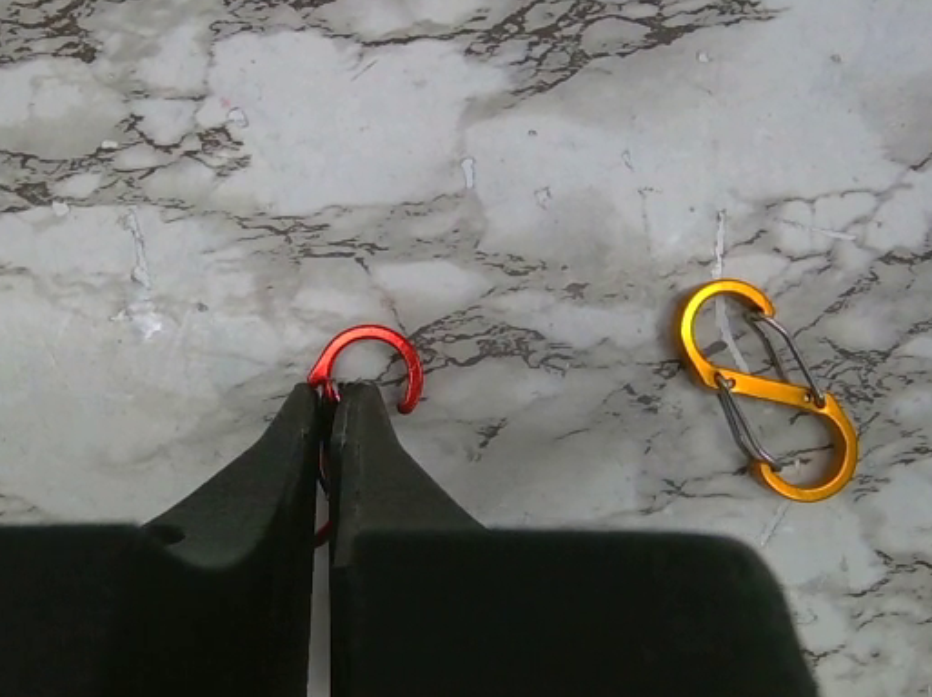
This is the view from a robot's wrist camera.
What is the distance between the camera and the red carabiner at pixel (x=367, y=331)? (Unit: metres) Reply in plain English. From the lens, the red carabiner at pixel (x=367, y=331) is about 0.153 m away.
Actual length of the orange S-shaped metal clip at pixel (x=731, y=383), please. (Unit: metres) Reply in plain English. From one end to the other, the orange S-shaped metal clip at pixel (x=731, y=383) is roughly 0.051 m.
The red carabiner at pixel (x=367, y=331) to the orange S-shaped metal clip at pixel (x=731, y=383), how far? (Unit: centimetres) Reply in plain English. The Euclidean distance from the red carabiner at pixel (x=367, y=331) to the orange S-shaped metal clip at pixel (x=731, y=383) measures 7.7 cm.
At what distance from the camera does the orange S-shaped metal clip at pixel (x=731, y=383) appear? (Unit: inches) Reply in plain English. The range from the camera to the orange S-shaped metal clip at pixel (x=731, y=383) is 5.8 in.
